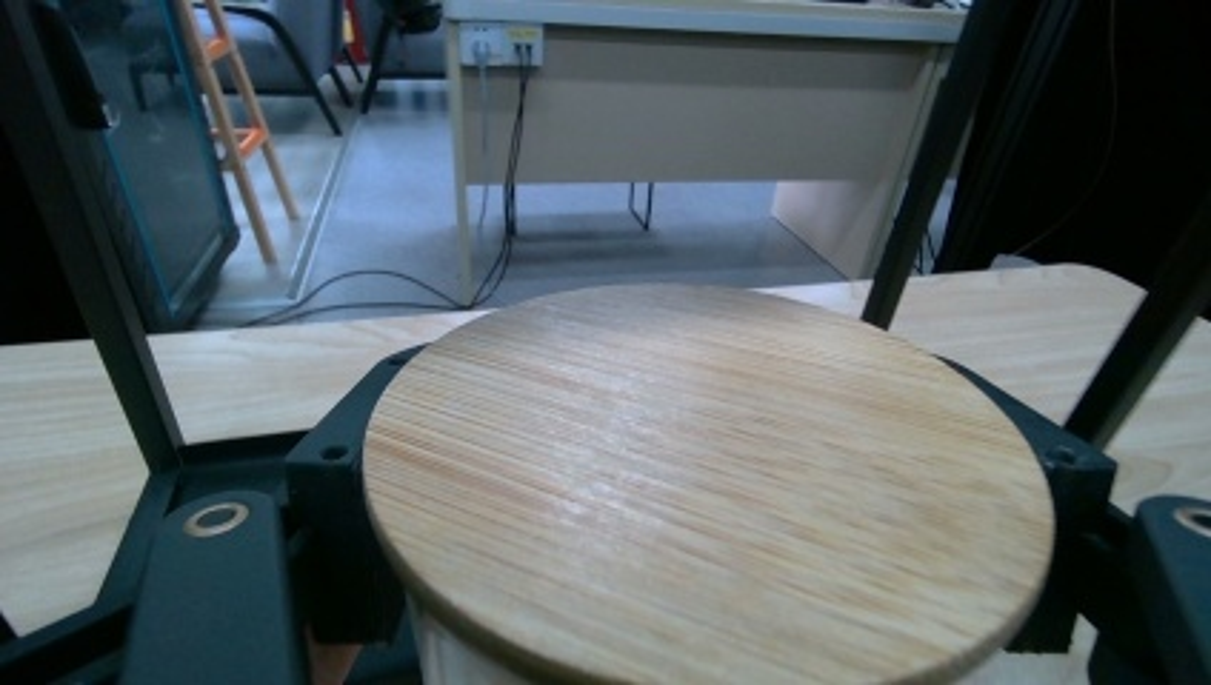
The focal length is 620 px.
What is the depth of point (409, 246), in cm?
187.9
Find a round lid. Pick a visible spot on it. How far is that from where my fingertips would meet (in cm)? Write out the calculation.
Where the fingertips would meet: at (657, 383), depth ≈ 11.4 cm
Round lid: at (704, 492), depth ≈ 6.6 cm
Forward = object depth - fingertip depth = 6.6 - 11.4 = -4.8 cm
Right of the fingertips ≈ 0.1 cm
Down from the fingertips ≈ 0.9 cm
Total distance = √(forward² + right² + down²) = √((-4.8)² + 0.1² + 0.9²) = 4.9 cm
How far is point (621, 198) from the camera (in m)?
2.32
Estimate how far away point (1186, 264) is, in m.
0.16
